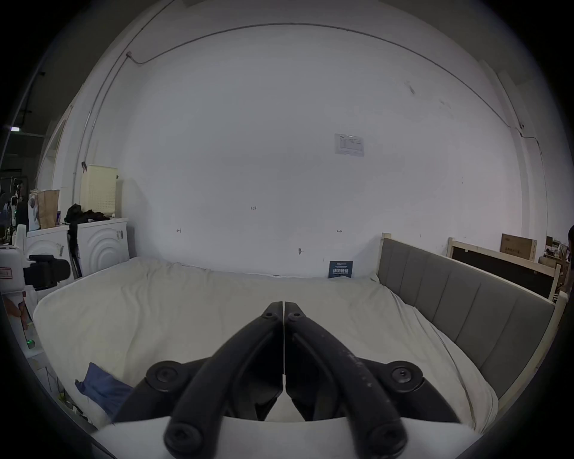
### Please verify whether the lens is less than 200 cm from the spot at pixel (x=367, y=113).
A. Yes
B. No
A

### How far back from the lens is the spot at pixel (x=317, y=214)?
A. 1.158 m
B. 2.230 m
A

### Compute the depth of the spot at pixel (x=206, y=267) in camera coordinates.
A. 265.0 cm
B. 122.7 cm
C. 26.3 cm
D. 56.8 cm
B

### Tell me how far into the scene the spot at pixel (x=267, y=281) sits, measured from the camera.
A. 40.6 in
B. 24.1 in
A

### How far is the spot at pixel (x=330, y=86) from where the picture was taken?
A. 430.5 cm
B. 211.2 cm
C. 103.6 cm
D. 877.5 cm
C

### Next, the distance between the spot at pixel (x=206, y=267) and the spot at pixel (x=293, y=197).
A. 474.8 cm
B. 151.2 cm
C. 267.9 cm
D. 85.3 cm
D

